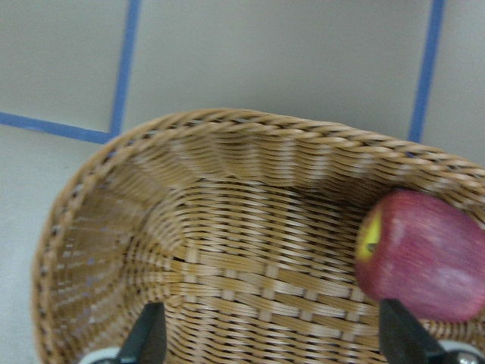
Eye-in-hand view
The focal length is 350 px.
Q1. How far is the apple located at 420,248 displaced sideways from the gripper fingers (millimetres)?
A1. Right: 96 millimetres.

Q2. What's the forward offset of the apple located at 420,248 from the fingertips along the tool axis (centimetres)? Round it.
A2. 6 centimetres.

